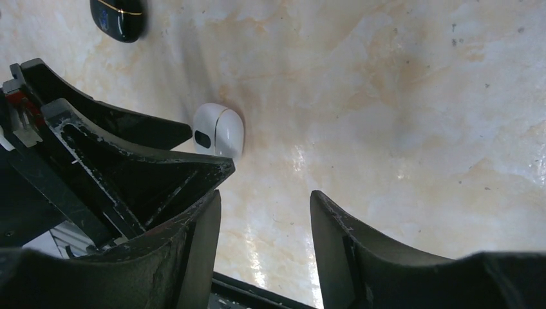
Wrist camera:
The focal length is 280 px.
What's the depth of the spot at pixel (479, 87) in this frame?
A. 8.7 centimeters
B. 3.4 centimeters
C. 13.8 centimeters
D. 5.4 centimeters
C
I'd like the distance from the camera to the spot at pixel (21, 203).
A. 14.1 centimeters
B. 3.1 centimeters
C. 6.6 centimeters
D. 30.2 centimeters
A
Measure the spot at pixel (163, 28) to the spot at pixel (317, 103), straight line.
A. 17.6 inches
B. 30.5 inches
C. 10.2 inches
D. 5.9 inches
D
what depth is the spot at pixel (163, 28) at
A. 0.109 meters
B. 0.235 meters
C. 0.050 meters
B
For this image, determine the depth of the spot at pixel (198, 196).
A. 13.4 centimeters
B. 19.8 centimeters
B
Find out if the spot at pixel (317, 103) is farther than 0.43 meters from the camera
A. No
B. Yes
A
